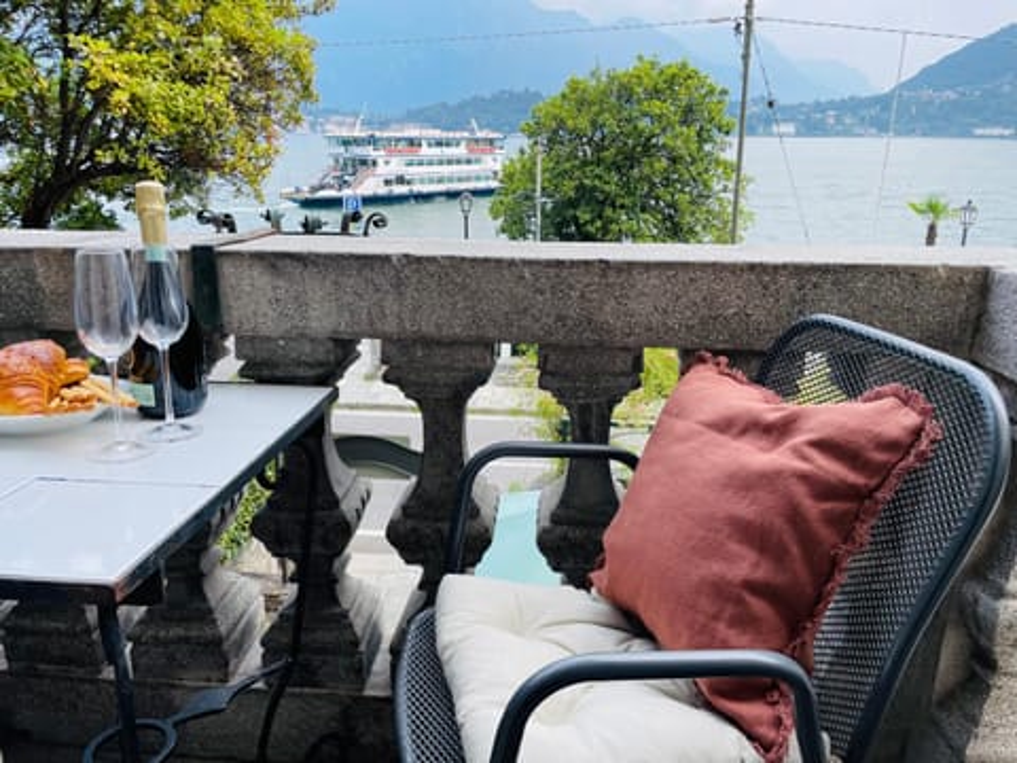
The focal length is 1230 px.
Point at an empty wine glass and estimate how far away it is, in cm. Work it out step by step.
Location: (106, 329)
Edges: (98, 249), (121, 460)
Size in pixels = sqrt((121 - 98)**2 + (460 - 249)**2) = 212 px
Physical size ~ 25.3 cm
Depth = focal length * physical size / size in pixels = 1230 * 25.3 / 212 = 146.8 cm
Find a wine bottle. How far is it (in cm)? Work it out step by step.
Location: (187, 342)
Edges: (149, 181), (176, 416)
Size in pixels = sqrt((176 - 149)**2 + (416 - 181)**2) = 237 px
Physical size ~ 28.8 cm
Depth = focal length * physical size / size in pixels = 1230 * 28.8 / 237 = 149.5 cm
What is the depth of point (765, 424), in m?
1.446
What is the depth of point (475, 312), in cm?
151.5
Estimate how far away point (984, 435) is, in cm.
140.4
